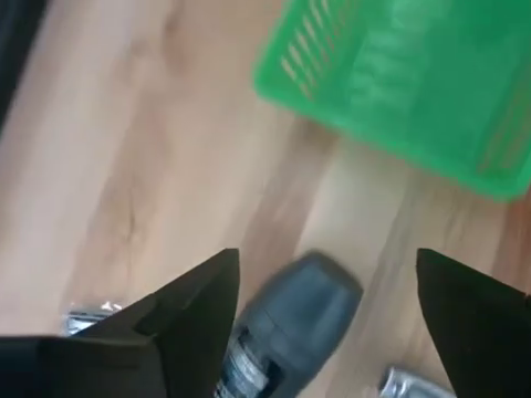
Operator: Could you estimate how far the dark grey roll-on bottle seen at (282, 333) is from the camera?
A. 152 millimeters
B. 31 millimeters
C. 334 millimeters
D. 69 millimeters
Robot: A. 152 millimeters
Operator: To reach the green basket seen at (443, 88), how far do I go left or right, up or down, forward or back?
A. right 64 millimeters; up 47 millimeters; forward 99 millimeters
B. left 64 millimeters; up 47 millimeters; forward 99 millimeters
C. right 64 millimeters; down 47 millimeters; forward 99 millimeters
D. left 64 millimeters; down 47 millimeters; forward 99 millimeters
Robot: A. right 64 millimeters; up 47 millimeters; forward 99 millimeters
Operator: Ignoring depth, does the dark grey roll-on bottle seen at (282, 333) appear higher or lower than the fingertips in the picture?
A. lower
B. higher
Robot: A. lower
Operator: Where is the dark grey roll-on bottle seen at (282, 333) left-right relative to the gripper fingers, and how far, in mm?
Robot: Left 18 millimeters
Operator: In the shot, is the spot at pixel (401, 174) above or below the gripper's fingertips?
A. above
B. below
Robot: A. above
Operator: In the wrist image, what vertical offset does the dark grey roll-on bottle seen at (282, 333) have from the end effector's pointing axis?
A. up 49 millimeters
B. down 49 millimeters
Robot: B. down 49 millimeters
